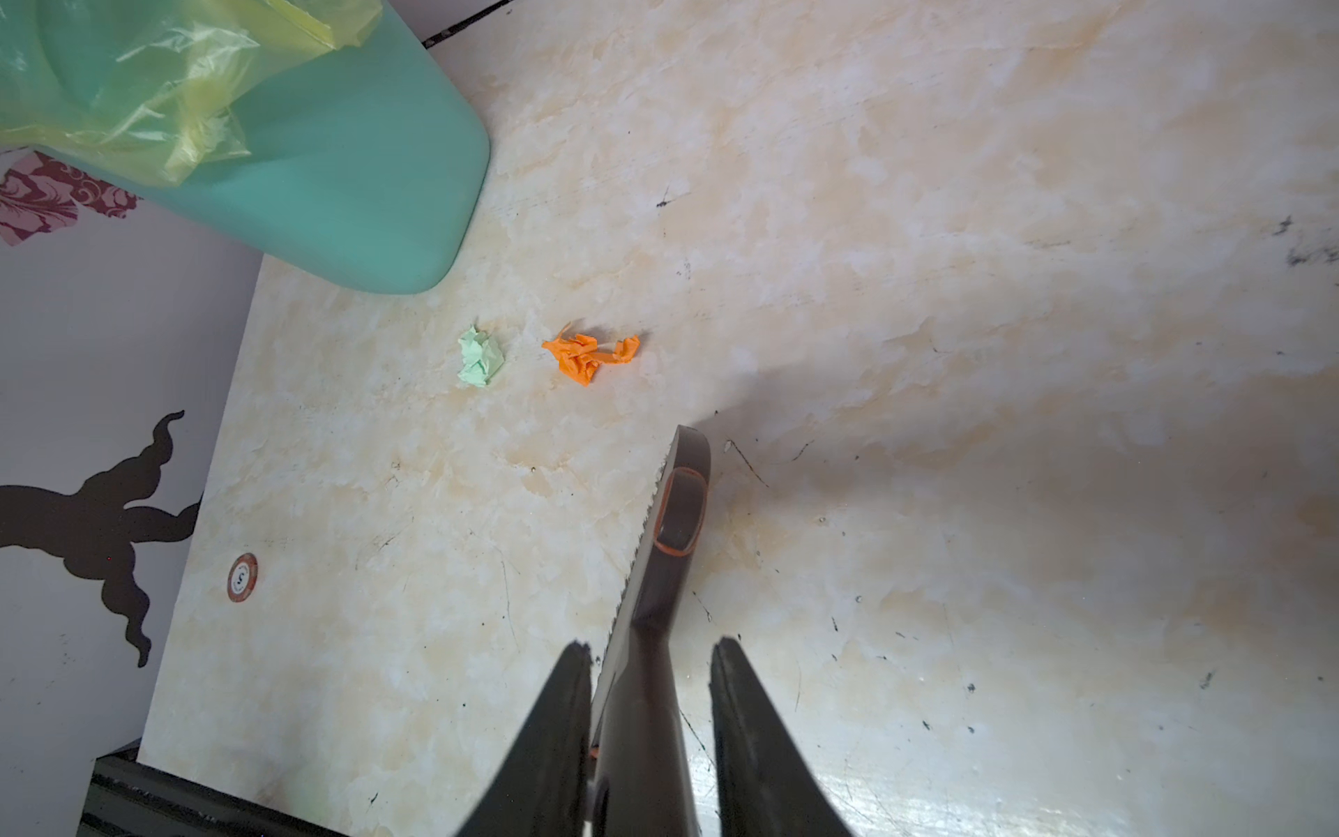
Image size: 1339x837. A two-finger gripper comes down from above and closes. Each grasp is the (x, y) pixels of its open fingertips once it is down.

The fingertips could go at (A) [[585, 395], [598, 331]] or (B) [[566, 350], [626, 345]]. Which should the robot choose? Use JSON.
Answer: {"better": "A", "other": "too_narrow"}

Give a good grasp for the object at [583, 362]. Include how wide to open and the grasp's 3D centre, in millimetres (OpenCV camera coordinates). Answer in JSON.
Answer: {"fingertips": [[583, 402], [601, 325]], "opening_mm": 54, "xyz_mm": [-41, -23, 335]}

